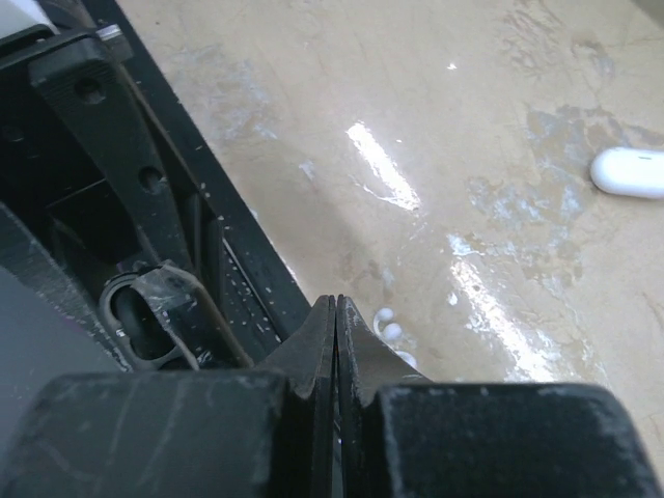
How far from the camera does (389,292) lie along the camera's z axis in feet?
1.197

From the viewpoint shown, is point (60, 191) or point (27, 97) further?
point (60, 191)

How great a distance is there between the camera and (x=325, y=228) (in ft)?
1.261

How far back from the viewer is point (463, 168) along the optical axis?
37.1 cm

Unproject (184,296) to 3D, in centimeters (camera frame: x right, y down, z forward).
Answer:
(-5.6, 1.5, 14.7)

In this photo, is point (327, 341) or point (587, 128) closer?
point (327, 341)

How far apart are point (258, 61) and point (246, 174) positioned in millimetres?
125

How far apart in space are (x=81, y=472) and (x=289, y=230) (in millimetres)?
364

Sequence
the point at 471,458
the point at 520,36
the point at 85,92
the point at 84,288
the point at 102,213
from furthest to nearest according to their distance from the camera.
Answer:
the point at 520,36 → the point at 102,213 → the point at 84,288 → the point at 85,92 → the point at 471,458

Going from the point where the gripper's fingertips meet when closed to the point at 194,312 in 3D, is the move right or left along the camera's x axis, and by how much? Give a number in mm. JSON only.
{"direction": "left", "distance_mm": 52}

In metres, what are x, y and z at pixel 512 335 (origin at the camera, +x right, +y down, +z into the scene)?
(0.144, 0.067, 0.342)

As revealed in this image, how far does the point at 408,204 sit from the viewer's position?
0.374 metres

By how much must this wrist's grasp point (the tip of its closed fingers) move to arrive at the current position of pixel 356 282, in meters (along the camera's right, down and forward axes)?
(0.016, 0.007, 0.222)

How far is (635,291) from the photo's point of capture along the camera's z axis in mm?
331

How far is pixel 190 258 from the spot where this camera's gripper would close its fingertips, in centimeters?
5.9

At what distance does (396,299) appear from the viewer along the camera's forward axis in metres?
0.363

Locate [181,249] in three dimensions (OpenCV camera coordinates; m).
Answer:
(-0.059, -0.002, 0.151)

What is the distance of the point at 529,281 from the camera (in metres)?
0.346

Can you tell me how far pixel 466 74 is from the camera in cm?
38.5

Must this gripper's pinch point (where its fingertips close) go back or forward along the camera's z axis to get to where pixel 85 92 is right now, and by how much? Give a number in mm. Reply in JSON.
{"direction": "back", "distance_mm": 25}

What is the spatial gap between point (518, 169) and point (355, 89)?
17.3 cm

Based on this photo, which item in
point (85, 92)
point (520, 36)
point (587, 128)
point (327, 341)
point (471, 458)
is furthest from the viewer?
point (520, 36)

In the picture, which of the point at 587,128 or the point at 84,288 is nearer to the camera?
the point at 84,288

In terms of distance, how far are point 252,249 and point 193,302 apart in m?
0.248

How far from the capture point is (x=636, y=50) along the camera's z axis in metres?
0.362

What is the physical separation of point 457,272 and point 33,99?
12.24 inches

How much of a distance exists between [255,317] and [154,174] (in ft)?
0.817
